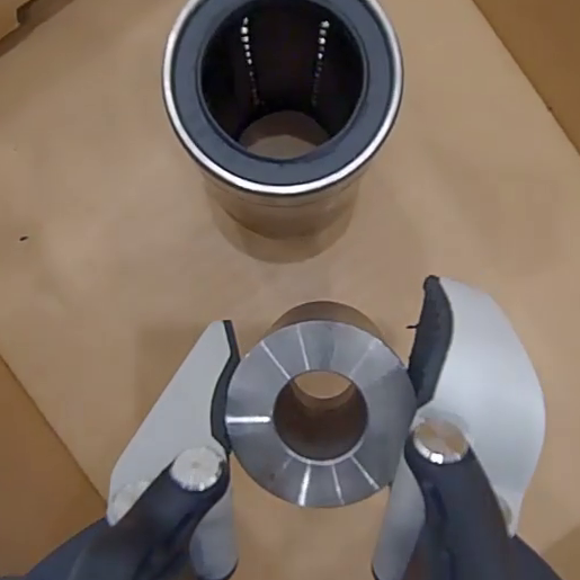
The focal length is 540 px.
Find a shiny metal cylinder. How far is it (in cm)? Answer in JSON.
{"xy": [259, 63], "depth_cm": 13.5}
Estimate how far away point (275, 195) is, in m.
0.112
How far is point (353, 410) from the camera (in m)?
0.115
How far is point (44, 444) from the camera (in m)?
0.174
